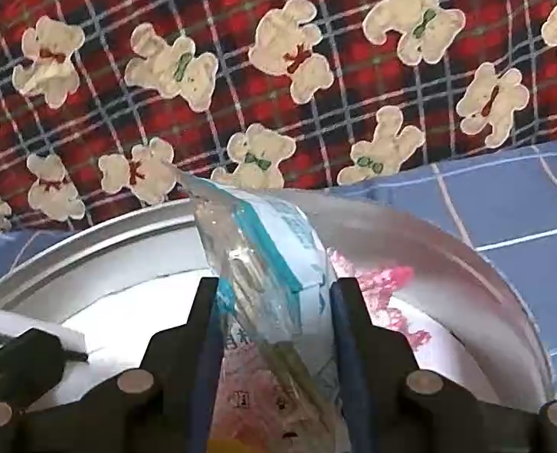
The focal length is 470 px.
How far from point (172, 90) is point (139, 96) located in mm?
27

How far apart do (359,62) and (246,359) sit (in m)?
0.274

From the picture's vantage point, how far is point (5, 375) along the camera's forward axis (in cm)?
10.3

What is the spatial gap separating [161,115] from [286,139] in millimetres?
102

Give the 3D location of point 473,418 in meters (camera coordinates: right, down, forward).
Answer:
(0.032, 0.033, 0.070)

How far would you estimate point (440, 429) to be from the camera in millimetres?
68

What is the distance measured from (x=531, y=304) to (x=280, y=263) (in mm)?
191

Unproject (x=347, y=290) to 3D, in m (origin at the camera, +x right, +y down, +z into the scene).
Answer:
(0.017, 0.016, 0.113)

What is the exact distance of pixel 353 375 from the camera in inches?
3.59

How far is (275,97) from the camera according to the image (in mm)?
352

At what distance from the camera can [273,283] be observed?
0.334 ft

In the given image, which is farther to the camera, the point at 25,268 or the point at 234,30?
the point at 234,30

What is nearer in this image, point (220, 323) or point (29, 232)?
point (220, 323)

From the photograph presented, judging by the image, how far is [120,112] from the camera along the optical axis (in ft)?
1.162

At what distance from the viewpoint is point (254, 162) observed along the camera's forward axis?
1.259ft

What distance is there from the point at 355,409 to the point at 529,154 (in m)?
0.338

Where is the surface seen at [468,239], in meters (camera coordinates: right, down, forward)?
(0.125, 0.011, 0.293)

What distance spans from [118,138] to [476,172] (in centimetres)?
29.1

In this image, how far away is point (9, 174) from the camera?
1.250ft

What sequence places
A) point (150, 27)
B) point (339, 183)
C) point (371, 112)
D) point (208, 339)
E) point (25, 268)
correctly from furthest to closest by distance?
point (339, 183), point (371, 112), point (150, 27), point (25, 268), point (208, 339)

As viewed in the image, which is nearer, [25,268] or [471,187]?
[25,268]

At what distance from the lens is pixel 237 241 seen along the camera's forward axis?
0.110m

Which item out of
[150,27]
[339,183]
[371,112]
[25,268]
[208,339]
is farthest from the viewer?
[339,183]
